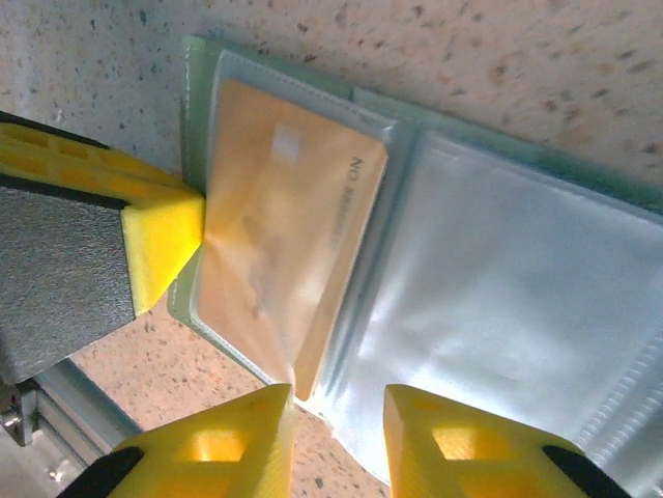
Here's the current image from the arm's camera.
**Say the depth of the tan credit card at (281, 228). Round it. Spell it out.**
eleven centimetres

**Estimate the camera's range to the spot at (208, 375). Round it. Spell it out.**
seventeen centimetres

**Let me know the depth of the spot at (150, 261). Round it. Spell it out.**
eleven centimetres

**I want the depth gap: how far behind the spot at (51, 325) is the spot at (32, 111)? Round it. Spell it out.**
eight centimetres

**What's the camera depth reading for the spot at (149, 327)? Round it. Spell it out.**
eighteen centimetres

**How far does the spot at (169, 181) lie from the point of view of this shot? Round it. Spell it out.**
thirteen centimetres

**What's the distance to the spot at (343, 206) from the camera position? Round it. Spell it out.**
ten centimetres

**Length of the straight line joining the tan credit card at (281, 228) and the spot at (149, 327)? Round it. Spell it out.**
ten centimetres

